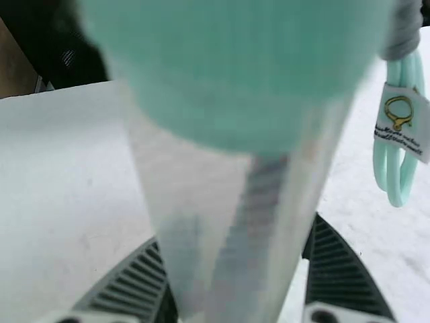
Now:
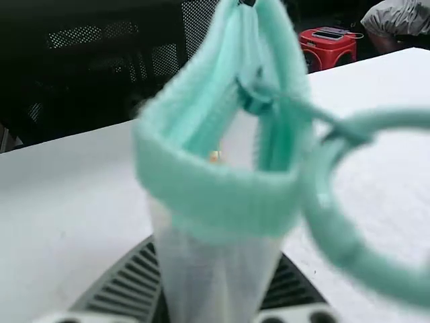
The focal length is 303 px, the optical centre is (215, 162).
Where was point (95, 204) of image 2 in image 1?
[119, 158]
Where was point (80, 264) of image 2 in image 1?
[101, 217]
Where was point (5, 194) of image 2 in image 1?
[27, 139]
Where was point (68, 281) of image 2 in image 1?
[88, 233]
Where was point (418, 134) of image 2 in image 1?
out of view
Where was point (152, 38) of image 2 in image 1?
out of view
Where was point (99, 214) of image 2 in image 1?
[123, 168]
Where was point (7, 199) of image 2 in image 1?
[29, 144]
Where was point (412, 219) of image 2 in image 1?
out of view
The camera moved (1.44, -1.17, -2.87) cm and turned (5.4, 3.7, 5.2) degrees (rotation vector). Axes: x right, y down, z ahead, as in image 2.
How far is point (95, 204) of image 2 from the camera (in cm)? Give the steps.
Same point in image 1: (119, 158)
Lens distortion: small
With the camera's turn undone = (119, 158) rotated by (-5.4, -3.7, -5.2) degrees = (98, 197)
Disparity in y = 197 - 204 = -7 px, too small to triangulate
Depth ≈ 33.2 cm
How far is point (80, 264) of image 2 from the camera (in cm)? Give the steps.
Same point in image 1: (101, 217)
Lens distortion: small
With the camera's turn undone = (101, 217) rotated by (-5.4, -3.7, -5.2) degrees = (82, 261)
Disparity in y = 261 - 264 = -3 px, too small to triangulate
Depth ≈ 27.7 cm
